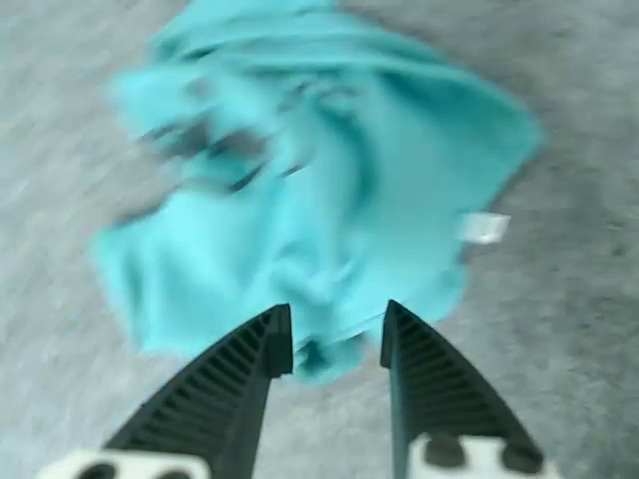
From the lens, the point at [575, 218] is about 0.209 m away.
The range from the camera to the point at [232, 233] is 0.190 m.
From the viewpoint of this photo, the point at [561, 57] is 0.202 m away.
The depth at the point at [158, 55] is 0.208 m.
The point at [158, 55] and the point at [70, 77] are 0.057 m apart.
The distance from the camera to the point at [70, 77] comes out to 0.230 m.
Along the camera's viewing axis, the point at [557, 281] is 0.213 m out.
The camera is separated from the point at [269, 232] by 0.193 m.
